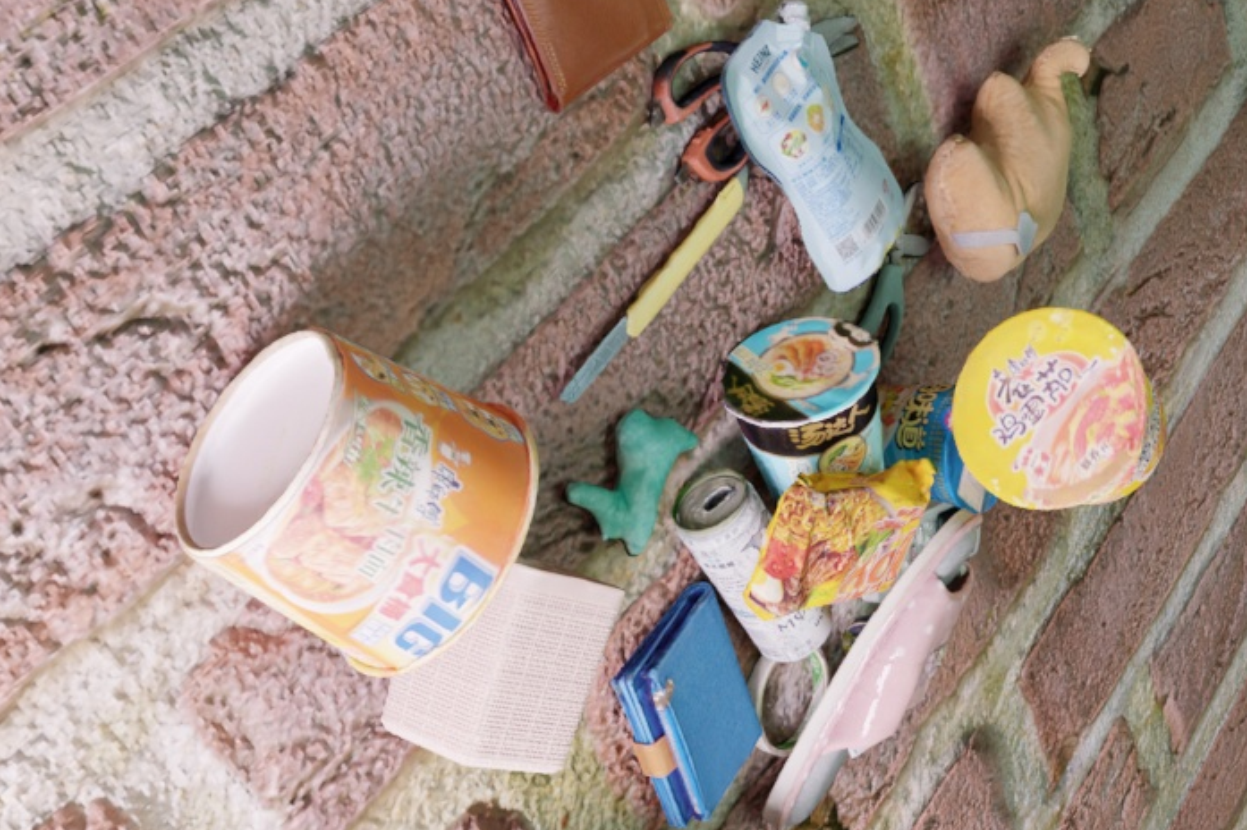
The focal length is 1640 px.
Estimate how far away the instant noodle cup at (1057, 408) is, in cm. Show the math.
Edge pixels: (950, 414), (1163, 414)
True size parallel to the image plane: about 14.8 cm
Size in pixels = 1163 - 950 = 213 px
Depth = focal length * true size / size in pixels = 1640 * 14.8 / 213 = 114.0 cm
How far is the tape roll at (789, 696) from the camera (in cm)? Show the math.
Edge pixels: (782, 662), (782, 757)
True size parallel to the image plane: about 6.9 cm
Size in pixels = 757 - 662 = 95 px
Depth = focal length * true size / size in pixels = 1640 * 6.9 / 95 = 119.1 cm
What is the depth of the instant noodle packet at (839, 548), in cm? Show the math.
Edge pixels: (759, 616), (931, 465)
True size parallel to the image plane: about 15.0 cm
Size in pixels = sqrt((931 - 759)^2 + (616 - 465)^2) = 229 px
Depth = focal length * true size / size in pixels = 1640 * 15.0 / 229 = 107.4 cm
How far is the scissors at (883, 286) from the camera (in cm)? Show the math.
Edge pixels: (920, 184), (884, 357)
True size parallel to the image plane: about 13.0 cm
Size in pixels = sqrt((920 - 884)^2 + (357 - 184)^2) = 177 px
Depth = focal length * true size / size in pixels = 1640 * 13.0 / 177 = 120.5 cm
